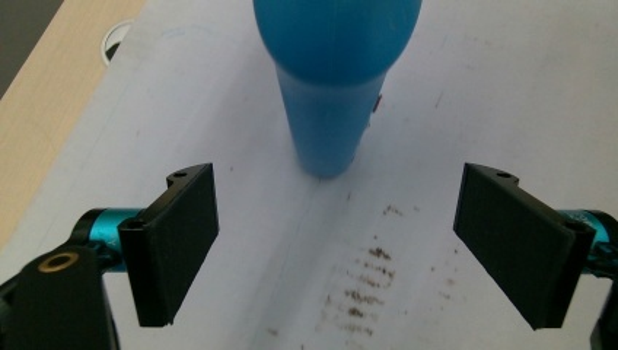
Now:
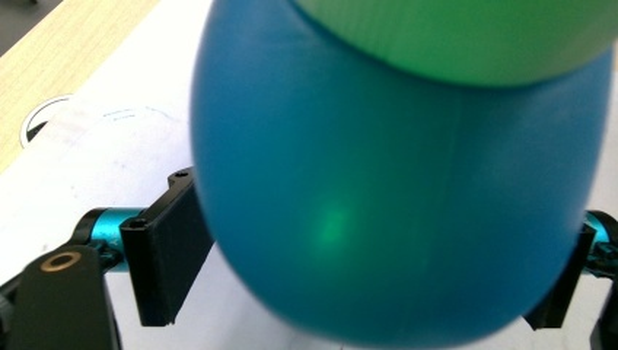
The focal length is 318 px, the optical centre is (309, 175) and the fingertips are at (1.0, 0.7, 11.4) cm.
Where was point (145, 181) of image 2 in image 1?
[198, 84]
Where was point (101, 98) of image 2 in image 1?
[157, 20]
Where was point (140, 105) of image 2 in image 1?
[188, 23]
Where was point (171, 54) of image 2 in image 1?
out of view
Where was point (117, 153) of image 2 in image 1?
[175, 64]
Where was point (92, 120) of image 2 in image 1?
[153, 39]
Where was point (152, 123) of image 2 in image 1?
[198, 38]
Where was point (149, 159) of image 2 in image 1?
[200, 67]
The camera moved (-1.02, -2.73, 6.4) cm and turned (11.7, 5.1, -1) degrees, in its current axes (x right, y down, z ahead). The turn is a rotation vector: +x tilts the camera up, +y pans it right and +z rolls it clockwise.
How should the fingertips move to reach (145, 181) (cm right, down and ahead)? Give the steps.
Same point in image 1: (198, 84)
Lens distortion: small
With the camera's turn undone = (198, 84) rotated by (-11.7, -5.1, 1) degrees = (171, 147)
Shift in y = 147 - 181 = -34 px
Pixels from centre = 147 - 175 = -28 px
Depth = (focal length * move down - pixels from centre * move ahead) / shift = (318 * (-2.73) - (-28) * 6.4) / (-34) = (-868.14 - (-179.2)) / (-34) = -688.94 / (-34) = 20.3 cm
Right of the camera = (x - centre x) * depth / focal length = (145 - 309) * 20.3 / 318 = -10.5 cm
Down from the camera = (y - centre y) * depth / focal length = (181 - 175) * 20.3 / 318 = 0.4 cm
From the fingertips = (right, down, depth) - fingertips = (-10.5, 0.4, 20.3) - (1.0, 0.7, 11.4) = (-11.5, -0.3, 8.9) cm
If I closed now, would that point be between the fingertips? no
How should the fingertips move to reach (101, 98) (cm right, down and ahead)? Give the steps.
Same point in image 1: (157, 20)
Lens distortion: small
With the camera's turn undone = (157, 20) rotated by (-11.7, -5.1, 1) degrees = (136, 86)
Shift in x = 136 - 101 = 35 px
Pixels from centre = 136 - 309 = -173 px
Depth = (focal length * move right - pixels from centre * move ahead) / shift = (318 * (-1.02) - (-173) * 6.4) / 35 = (-324.36 - (-1107.2)) / 35 = 782.84 / 35 = 22.4 cm
Right of the camera ≈ -14.8 cm
Down from the camera ≈ -5.5 cm
From the fingertips = (right, down, depth) - fingertips = (-14.8, -5.5, 22.4) - (1.0, 0.7, 11.4) = (-15.8, -6.2, 11.0) cm
If I closed now, would that point be between the fingertips? no
